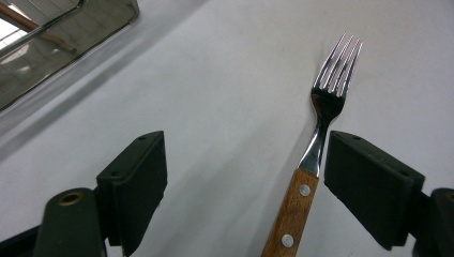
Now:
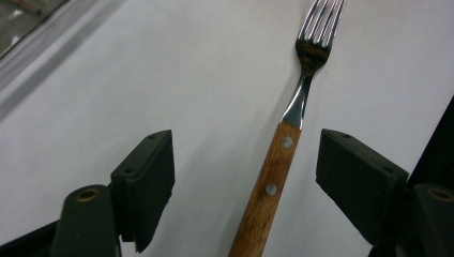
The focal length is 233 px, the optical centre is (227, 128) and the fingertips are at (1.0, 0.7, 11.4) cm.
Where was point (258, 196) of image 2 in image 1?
[273, 248]
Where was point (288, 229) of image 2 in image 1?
out of view
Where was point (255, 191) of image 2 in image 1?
[270, 241]
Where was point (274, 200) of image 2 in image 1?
[291, 254]
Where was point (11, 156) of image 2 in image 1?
[20, 185]
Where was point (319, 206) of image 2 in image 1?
out of view
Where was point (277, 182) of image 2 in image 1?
[295, 233]
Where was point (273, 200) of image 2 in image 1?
[290, 254]
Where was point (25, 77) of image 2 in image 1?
[49, 108]
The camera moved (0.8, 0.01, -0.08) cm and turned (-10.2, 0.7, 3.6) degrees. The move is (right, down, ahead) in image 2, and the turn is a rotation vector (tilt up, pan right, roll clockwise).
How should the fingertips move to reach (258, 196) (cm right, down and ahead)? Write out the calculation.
In image 1: (273, 248)
Lens distortion: small
With the camera's turn undone = (273, 248) rotated by (10.2, -0.7, -3.6) degrees = (273, 197)
Disparity in x = 273 - 258 = 15 px
Pixels from centre = 273 - 227 = 46 px
Depth = (focal length · move right - pixels from centre · move ahead) / disparity = (233 · 0.8 - 46 · (-0.08)) / 15 = (186.4 - (-3.68)) / 15 = 190.08 / 15 = 12.7 cm
Right of the camera = (x - centre x) · depth / focal length = (258 - 227) · 12.7 / 233 = 1.7 cm
Down from the camera = (y - centre y) · depth / focal length = (196 - 128) · 12.7 / 233 = 3.7 cm
Offset = (right, down, depth) - fingertips = (1.7, 3.7, 12.7) - (1.0, 0.7, 11.4) = (0.7, 3.0, 1.3) cm
Between the fingers? no
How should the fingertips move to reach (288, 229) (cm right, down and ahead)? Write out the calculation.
In image 1: out of view, so can't triangulate
Estimated depth ≈ 13.0 cm
Right of the camera = (x - centre x) · depth / focal length = (288 - 227) · 13.0 / 233 = 3.4 cm
Down from the camera = (y - centre y) · depth / focal length = (229 - 128) · 13.0 / 233 = 5.6 cm
Offset = (right, down, depth) - fingertips = (3.4, 5.6, 13.0) - (1.0, 0.7, 11.4) = (2.4, 4.9, 1.6) cm
Between the fingers? no
